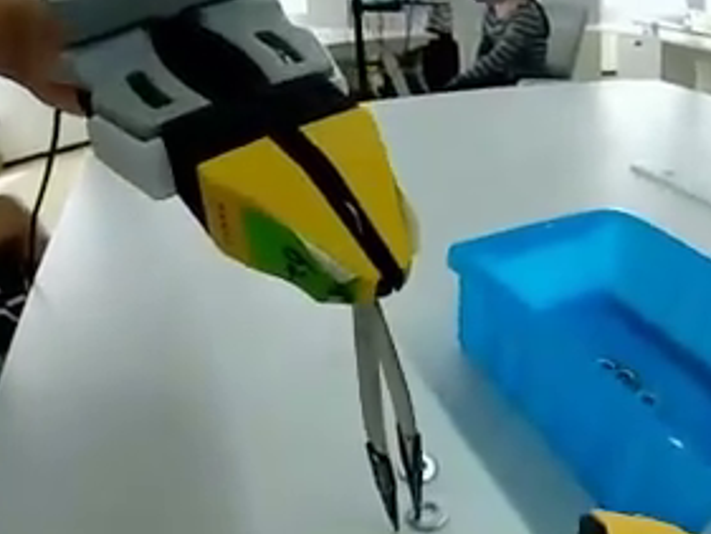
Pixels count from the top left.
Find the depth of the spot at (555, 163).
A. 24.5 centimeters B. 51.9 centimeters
B

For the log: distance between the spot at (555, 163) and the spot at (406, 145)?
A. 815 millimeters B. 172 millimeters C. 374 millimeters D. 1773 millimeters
B

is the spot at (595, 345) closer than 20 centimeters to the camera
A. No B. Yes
A

